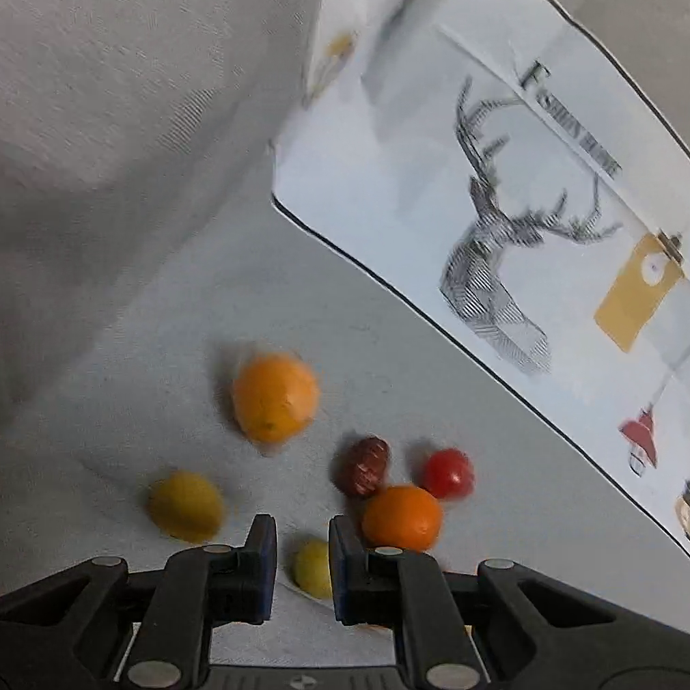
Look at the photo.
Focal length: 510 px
To drag the orange at pixel (402, 517) away from the yellow lemon at pixel (186, 505), should I pull it leftward in the picture?
A: yes
B: no

B

Reading this photo right to left, which comes first, the small yellow fruit at pixel (313, 568) or the red tomato at pixel (449, 473)?
A: the small yellow fruit
B: the red tomato

B

If you cut the photo vertically between the yellow lemon at pixel (186, 505) and the orange at pixel (402, 517), would the orange at pixel (402, 517) be on the right-hand piece?
A: yes
B: no

A

